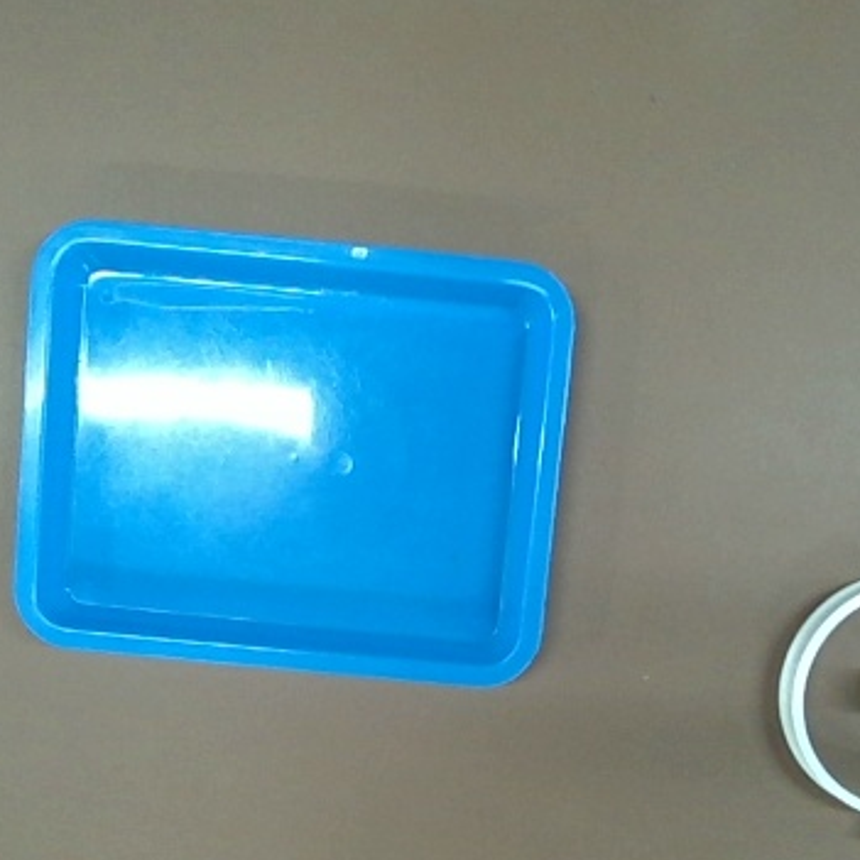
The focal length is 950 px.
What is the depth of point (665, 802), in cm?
64.2
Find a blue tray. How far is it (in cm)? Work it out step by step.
Pixel: (292, 442)
Edges: (24, 429), (558, 478)
Span in pixels = sqrt((558 - 24)^2 + (478 - 429)^2) = 536 px
Physical span: about 33.1 cm
Depth = focal length * physical span / span in pixels = 950 * 33.1 / 536 = 58.7 cm
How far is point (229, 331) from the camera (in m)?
0.603
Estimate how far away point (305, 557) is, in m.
0.619
